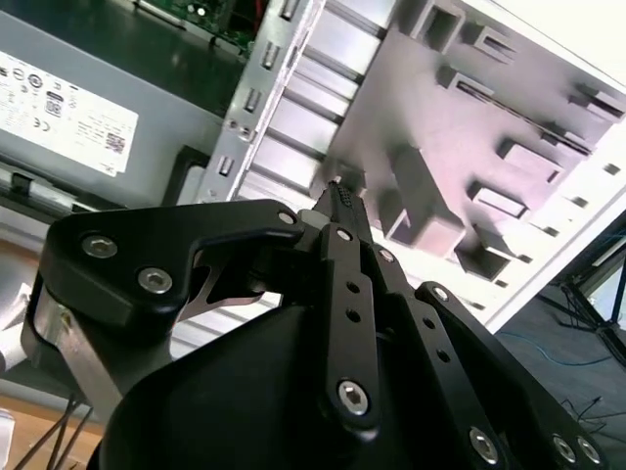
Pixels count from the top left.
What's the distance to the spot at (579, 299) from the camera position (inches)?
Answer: about 48.6 inches
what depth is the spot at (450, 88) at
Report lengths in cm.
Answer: about 30.8 centimetres
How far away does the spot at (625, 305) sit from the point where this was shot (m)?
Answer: about 1.339 metres
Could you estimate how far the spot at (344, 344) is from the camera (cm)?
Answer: about 7.6 centimetres
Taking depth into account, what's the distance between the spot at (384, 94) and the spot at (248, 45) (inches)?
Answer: about 4.8 inches
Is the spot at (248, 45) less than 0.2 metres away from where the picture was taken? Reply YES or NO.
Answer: NO
